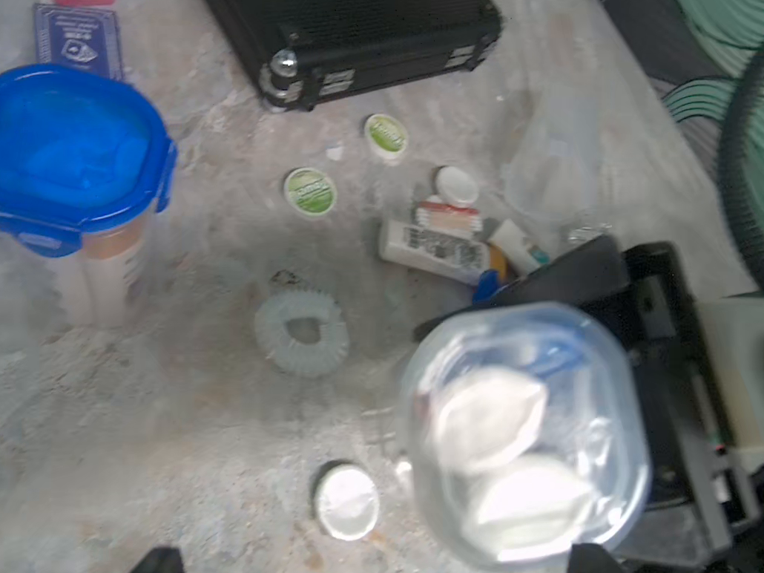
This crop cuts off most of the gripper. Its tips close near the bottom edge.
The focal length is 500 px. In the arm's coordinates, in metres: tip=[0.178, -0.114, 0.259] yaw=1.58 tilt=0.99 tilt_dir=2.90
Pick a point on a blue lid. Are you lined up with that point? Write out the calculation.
Blue lid: at (59, 144)
Where the gripper would land if lowered vertically: (226, 558)
Error right in the image: about -0.110 m
Error up in the image: about 0.156 m
Image right, in the arm's axes = (cos(yaw), sin(yaw)) = (cos(1.58), sin(1.58)) = (-0.009, 1.000)
Image up, in the arm's axes = (-sin(yaw), cos(yaw)) = (-1.000, -0.009)
Move = error right * image right + error up * image up = -0.110 * (-0.009, 1.000) + 0.156 * (-1.000, -0.009) = (-0.155, -0.111) m
Target = tip + move = (0.178, -0.114) + (-0.155, -0.111) = (0.023, -0.225) m
Length of the move = sqrt((-0.155)^2 + (-0.111)^2) = 0.191 m
Lined up (within 0.02 m)? 0.191 >= 0.02, so no
